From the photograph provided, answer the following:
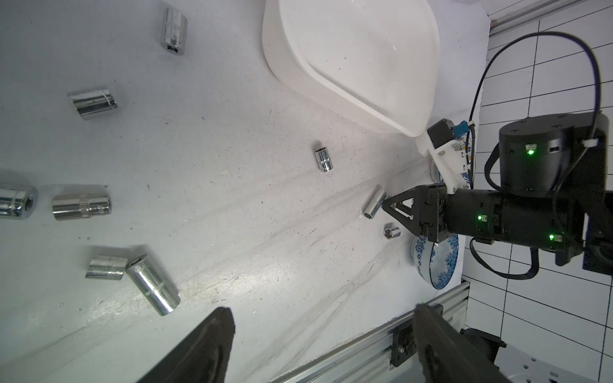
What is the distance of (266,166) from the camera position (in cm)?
23.5

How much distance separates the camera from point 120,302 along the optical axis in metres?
0.17

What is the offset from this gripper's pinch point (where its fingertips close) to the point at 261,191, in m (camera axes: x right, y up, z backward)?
(-0.056, 0.050, -0.140)

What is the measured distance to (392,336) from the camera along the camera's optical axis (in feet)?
1.42

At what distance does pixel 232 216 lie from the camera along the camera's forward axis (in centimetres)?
21.8

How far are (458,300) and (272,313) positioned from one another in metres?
0.62

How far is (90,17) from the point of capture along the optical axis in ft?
0.48

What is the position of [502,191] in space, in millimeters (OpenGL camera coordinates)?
(205, 0, -233)

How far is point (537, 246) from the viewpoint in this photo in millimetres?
213

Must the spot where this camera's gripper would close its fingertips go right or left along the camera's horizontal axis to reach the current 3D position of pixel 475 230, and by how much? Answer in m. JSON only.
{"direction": "right", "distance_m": 0.188}

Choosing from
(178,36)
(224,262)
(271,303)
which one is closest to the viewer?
(178,36)

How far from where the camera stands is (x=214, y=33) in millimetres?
192

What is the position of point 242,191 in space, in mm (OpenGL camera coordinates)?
(-73, -1, -222)

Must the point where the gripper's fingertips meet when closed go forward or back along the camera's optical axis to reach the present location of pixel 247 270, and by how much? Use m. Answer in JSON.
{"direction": "forward", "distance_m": 0.138}

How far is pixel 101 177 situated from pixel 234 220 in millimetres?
104

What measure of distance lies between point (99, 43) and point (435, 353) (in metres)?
0.26

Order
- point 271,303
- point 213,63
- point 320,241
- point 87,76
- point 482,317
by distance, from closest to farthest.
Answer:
point 87,76 → point 213,63 → point 271,303 → point 320,241 → point 482,317

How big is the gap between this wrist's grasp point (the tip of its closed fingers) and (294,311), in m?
0.21

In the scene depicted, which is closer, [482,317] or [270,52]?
[270,52]

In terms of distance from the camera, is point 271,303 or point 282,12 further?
point 271,303

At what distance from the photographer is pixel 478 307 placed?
0.64 meters

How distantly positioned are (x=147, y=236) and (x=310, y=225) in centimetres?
17.0

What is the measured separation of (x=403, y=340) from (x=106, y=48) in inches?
22.57

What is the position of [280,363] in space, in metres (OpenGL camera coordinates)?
(-0.042, -0.206, -0.273)

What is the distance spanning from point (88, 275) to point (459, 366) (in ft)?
0.71

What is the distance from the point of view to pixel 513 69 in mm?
583

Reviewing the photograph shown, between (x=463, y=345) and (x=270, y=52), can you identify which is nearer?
(x=463, y=345)
